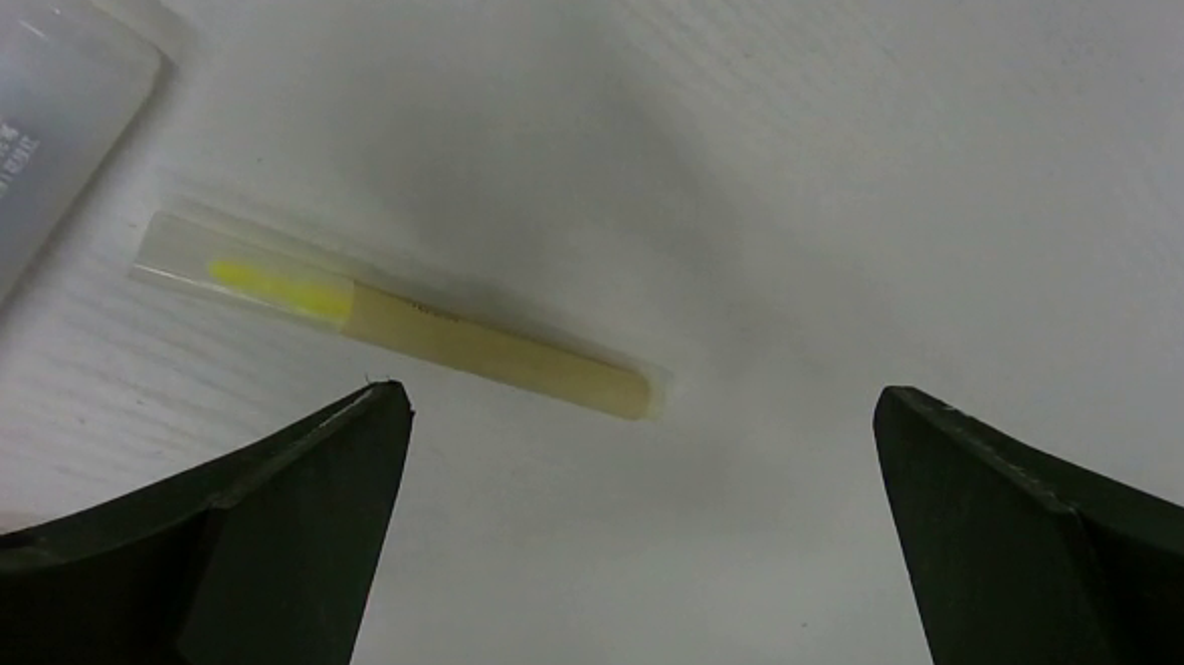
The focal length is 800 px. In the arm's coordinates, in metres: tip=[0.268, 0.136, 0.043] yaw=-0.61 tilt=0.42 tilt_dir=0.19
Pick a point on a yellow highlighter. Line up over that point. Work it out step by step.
Yellow highlighter: pixel (189, 258)
Going straight down, the gripper lands at: (586, 292)
Error right in the image ≈ -0.077 m
Error up in the image ≈ 0.023 m
Image right, in the arm's axes = (cos(yaw), sin(yaw)) = (cos(-0.61), sin(-0.61)) = (0.820, -0.573)
Image up, in the arm's axes = (-sin(yaw), cos(yaw)) = (0.573, 0.820)
Move = error right * image right + error up * image up = -0.077 * (0.820, -0.573) + 0.023 * (0.573, 0.820) = (-0.050, 0.063) m
New position = tip + move = (0.268, 0.136) + (-0.050, 0.063) = (0.218, 0.199) m
Distance to move = sqrt((-0.050)^2 + 0.063^2) = 0.080 m
Lined up before the move (within 0.02 m)? 0.080 >= 0.02, so no
